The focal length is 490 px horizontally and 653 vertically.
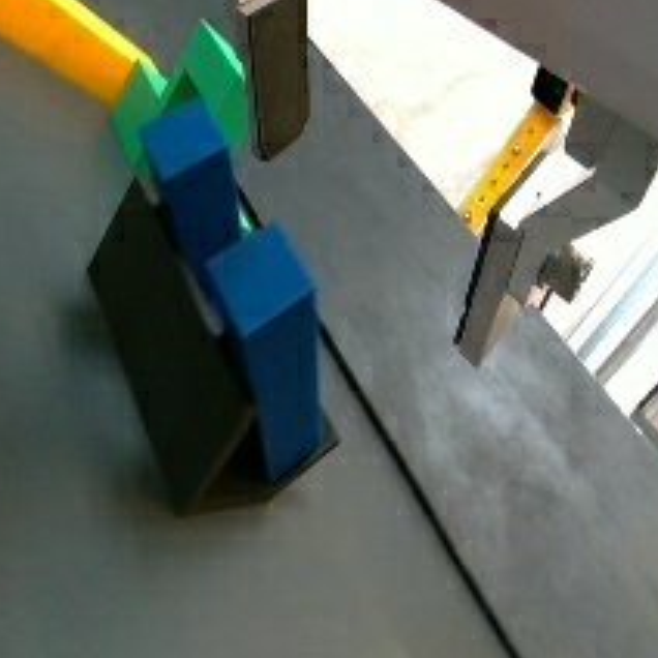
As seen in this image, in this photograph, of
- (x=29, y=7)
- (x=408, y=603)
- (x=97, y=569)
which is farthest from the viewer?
(x=29, y=7)

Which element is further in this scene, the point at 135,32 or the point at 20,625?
the point at 135,32

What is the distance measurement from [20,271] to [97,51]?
0.230m

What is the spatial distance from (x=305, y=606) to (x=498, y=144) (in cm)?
51.2

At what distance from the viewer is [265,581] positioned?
0.214 m

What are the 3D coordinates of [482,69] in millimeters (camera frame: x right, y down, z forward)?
(197, -249, 612)

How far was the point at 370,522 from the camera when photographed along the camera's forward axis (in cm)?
31.3

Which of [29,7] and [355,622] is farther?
[29,7]

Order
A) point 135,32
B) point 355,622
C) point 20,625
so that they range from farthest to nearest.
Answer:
1. point 135,32
2. point 355,622
3. point 20,625

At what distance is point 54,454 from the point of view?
0.176 m

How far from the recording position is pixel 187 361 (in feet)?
0.678

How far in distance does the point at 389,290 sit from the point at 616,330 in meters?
0.239

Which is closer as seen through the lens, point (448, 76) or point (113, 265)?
point (113, 265)

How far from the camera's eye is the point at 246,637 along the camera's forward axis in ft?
0.618

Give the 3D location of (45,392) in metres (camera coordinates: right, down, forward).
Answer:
(-0.110, 0.018, 0.189)

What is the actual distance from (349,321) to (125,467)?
11.15 inches

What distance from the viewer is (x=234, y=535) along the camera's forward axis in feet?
0.711

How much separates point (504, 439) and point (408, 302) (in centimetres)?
13.0

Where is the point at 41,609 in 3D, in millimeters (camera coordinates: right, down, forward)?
(-83, 61, 142)

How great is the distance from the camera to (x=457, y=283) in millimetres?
487

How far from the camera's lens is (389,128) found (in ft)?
2.158

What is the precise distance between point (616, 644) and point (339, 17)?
65.5 cm

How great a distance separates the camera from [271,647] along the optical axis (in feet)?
0.637
